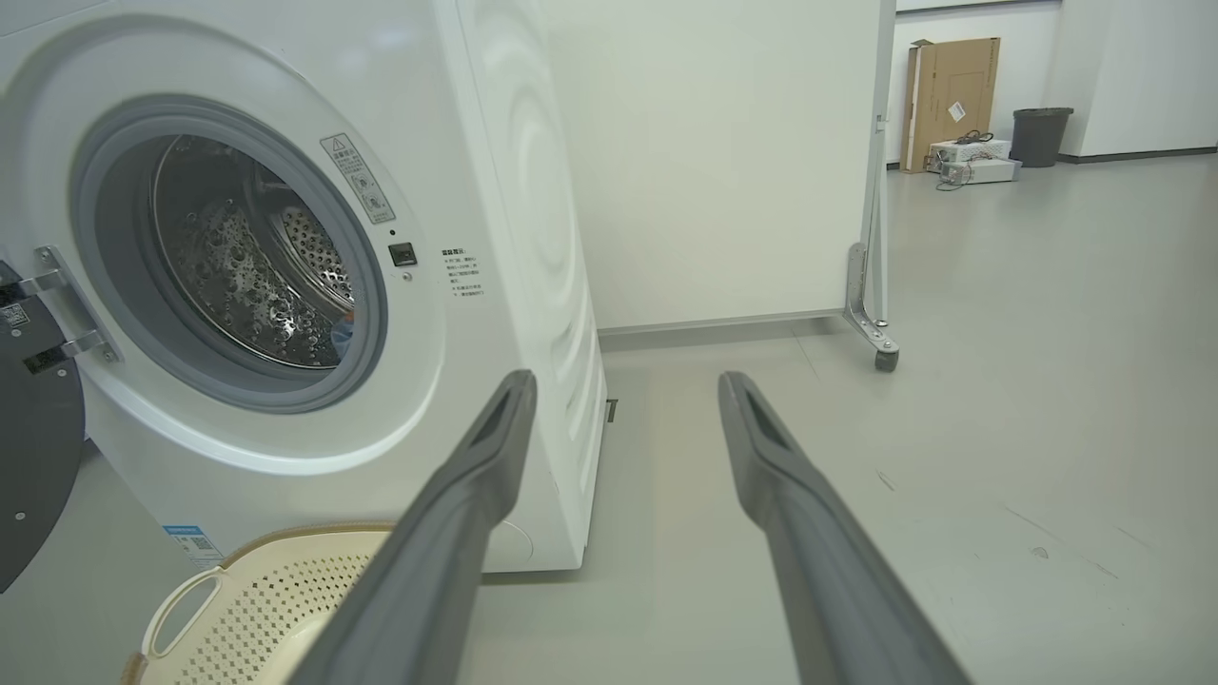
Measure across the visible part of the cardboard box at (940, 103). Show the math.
True span: about 45.2 cm
Edges: (906, 101), (990, 108)
Span in pixels = sqrt((990 - 906)^2 + (108 - 101)^2) = 84 px
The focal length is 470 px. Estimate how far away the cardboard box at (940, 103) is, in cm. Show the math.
Depth = focal length * true span / span in pixels = 470 * 45.2 / 84 = 252.9 cm
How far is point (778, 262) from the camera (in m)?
0.963
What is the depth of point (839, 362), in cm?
95.8
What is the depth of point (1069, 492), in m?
0.595
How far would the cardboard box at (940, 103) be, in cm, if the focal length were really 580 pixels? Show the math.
Depth = focal length * true span / span in pixels = 580 * 45.2 / 84 = 312.1 cm
